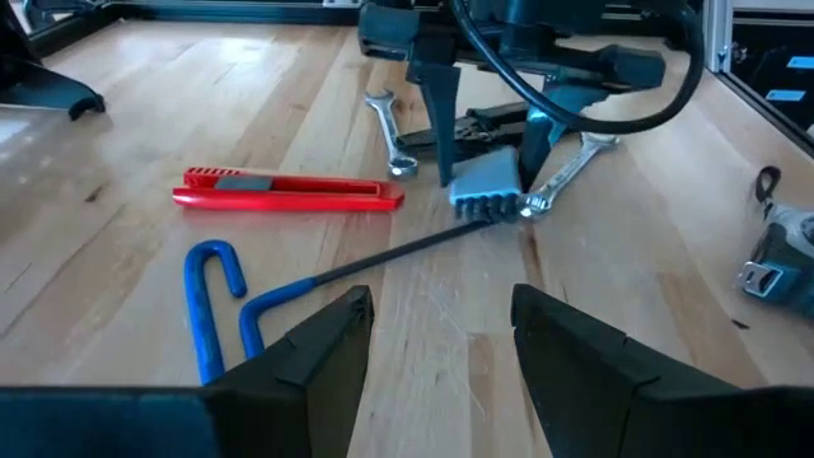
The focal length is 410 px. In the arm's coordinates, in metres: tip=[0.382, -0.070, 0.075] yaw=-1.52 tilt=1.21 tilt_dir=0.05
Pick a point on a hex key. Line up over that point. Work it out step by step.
Hex key: pixel (200, 305)
Going straight down, the gripper lands at: (434, 441)
Error right in the picture: about -0.116 m
Error up in the picture: about 0.062 m
Picture right, in the arm's axes = (cos(yaw), sin(yaw)) = (cos(-1.52), sin(-1.52)) = (0.051, -0.999)
Picture up, in the arm's axes = (-sin(yaw), cos(yaw)) = (0.999, 0.051)
Move = error right * picture right + error up * picture up = -0.116 * (0.051, -0.999) + 0.062 * (0.999, 0.051) = (0.056, 0.119) m
Goal = tip + move = (0.382, -0.070) + (0.056, 0.119) = (0.438, 0.049) m
Length of the move = sqrt(0.056^2 + 0.119^2) = 0.132 m
Lined up already (within 0.02 m)? 0.132 >= 0.02, so no
